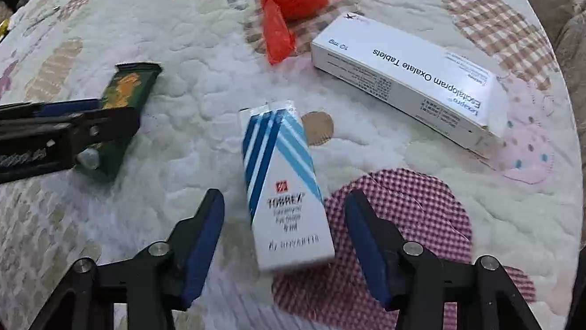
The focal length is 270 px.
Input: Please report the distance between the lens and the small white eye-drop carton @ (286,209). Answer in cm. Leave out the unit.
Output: 10.8
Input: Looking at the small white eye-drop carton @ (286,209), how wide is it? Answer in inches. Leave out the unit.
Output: 1.2
